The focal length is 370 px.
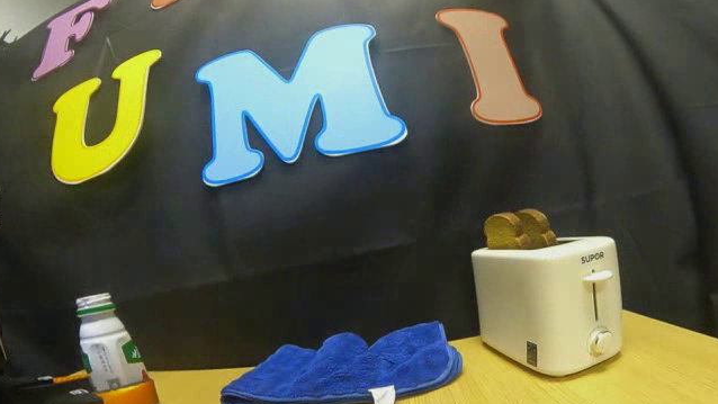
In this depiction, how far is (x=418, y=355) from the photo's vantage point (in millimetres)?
406

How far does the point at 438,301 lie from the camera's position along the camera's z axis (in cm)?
59.3

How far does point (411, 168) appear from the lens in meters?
0.649

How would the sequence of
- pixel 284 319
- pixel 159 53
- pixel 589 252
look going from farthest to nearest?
1. pixel 159 53
2. pixel 284 319
3. pixel 589 252

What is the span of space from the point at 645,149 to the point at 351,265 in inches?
25.77

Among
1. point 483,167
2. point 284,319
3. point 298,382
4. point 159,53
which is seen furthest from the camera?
point 159,53

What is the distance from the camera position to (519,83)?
2.318 feet

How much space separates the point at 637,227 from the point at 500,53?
515 millimetres

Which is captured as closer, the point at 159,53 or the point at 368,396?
the point at 368,396

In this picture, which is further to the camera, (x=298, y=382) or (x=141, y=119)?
(x=141, y=119)

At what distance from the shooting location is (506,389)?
31.4 centimetres

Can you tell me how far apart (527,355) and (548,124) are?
55.0 cm

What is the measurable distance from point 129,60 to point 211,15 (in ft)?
0.814

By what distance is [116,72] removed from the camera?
743 mm

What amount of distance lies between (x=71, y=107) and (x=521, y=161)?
43.18 inches

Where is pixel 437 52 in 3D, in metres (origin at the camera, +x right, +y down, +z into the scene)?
(0.169, -0.379, 0.723)

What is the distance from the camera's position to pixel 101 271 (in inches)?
24.30

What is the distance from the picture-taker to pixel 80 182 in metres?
0.666

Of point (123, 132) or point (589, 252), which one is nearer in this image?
point (589, 252)

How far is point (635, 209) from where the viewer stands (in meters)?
0.572

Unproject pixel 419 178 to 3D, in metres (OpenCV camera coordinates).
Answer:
(0.108, -0.050, 0.644)

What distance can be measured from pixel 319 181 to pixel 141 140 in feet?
1.391

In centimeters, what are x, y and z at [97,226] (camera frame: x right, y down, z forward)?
(-56.8, 3.3, 64.0)
